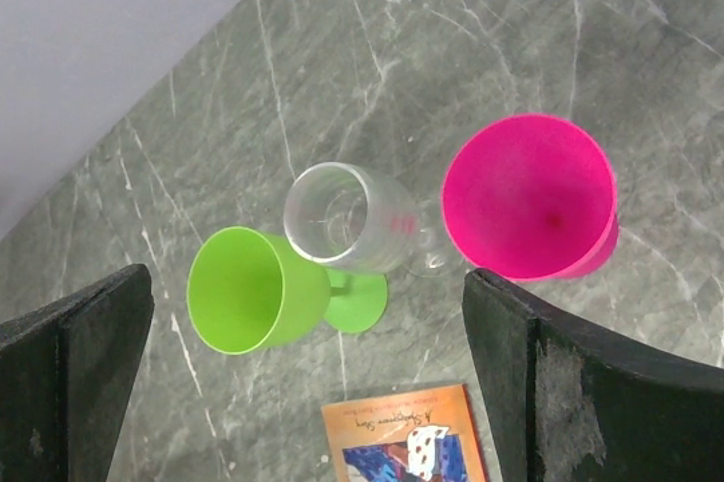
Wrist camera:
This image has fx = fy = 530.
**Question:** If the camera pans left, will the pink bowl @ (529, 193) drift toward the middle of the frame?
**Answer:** no

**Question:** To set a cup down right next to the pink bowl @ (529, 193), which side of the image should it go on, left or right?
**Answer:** right

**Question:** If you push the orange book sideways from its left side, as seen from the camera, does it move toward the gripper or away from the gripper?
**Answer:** away from the gripper

